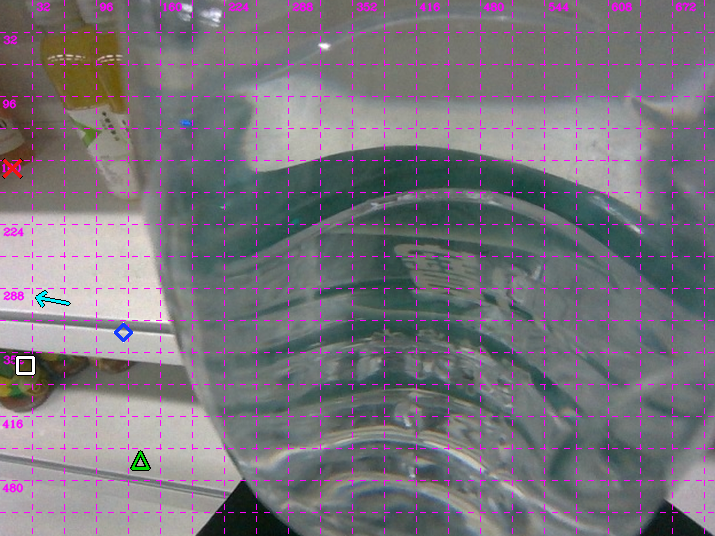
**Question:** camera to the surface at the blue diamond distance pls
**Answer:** 0.347 metres

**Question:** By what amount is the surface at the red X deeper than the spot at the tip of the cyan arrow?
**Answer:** 0.217 metres

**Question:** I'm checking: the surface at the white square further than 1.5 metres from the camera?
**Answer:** no

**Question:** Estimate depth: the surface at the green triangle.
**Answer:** 0.582 metres

